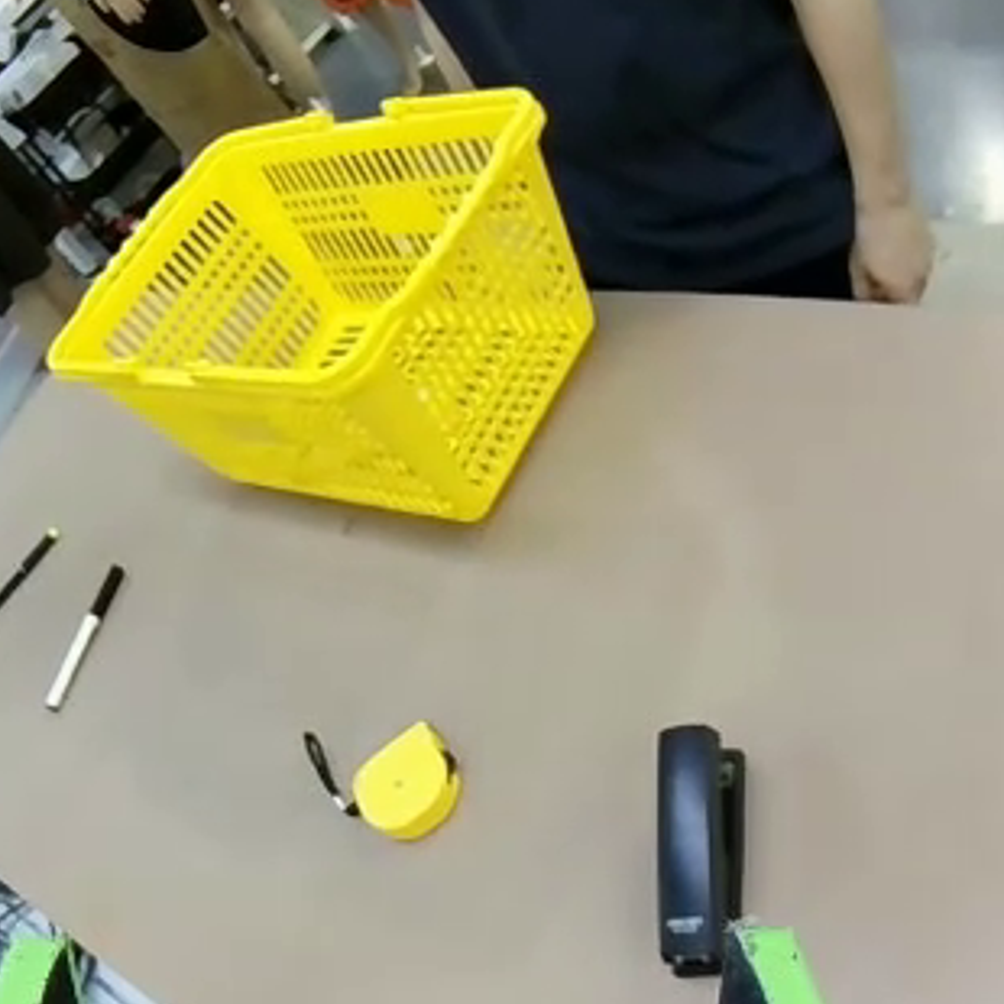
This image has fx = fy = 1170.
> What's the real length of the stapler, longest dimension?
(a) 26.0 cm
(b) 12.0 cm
(b)
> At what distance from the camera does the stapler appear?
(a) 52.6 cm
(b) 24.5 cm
(a)
